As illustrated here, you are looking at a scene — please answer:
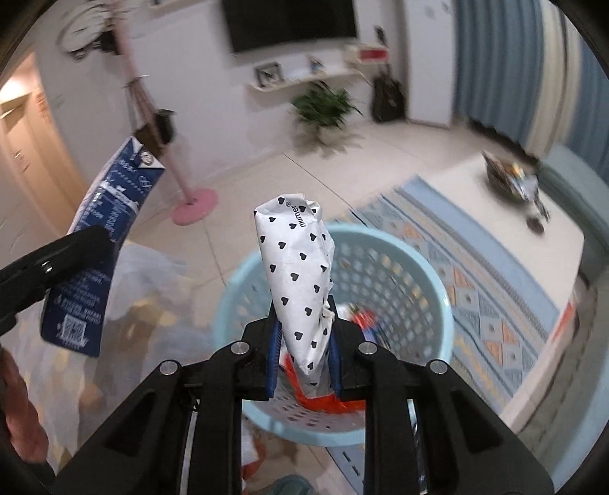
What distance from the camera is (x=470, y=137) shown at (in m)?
1.699

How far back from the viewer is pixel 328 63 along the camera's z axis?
1466 mm

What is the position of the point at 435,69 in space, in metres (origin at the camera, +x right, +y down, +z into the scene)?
(1.182, -1.603, 1.406)

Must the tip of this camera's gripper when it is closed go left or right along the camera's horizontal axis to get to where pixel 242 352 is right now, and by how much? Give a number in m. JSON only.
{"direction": "left", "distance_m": 0.022}

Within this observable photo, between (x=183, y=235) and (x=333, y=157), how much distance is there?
3.939ft

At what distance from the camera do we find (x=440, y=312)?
214mm

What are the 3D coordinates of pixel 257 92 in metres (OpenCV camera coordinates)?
(-0.340, -1.122, 1.407)

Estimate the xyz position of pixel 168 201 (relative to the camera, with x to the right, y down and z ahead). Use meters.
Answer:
(-1.054, -0.351, 1.572)

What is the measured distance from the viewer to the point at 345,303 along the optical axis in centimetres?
40.4

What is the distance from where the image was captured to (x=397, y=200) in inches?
27.23

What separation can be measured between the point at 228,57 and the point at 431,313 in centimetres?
174.6

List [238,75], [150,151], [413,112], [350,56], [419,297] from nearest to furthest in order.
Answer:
[419,297]
[150,151]
[238,75]
[350,56]
[413,112]

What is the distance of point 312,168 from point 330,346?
1630 mm

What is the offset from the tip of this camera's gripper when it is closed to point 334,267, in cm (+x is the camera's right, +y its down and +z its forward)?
(4.5, -0.5, 22.8)

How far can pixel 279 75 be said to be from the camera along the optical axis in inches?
53.95

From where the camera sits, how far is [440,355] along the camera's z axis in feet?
0.597

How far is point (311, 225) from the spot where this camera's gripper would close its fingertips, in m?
0.052

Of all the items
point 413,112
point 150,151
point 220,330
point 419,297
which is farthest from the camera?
point 413,112

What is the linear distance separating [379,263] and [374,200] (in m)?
0.448

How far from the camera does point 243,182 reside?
1.620m

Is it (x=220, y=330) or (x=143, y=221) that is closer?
(x=220, y=330)

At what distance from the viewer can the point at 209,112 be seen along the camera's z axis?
1.338 metres

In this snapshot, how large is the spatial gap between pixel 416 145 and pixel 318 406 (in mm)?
1972

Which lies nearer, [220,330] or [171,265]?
[220,330]

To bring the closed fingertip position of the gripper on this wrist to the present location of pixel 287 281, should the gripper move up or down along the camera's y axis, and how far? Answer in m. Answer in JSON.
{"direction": "up", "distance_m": 0.023}

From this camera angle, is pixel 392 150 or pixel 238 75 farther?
pixel 392 150

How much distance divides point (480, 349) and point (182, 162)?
6.165 ft
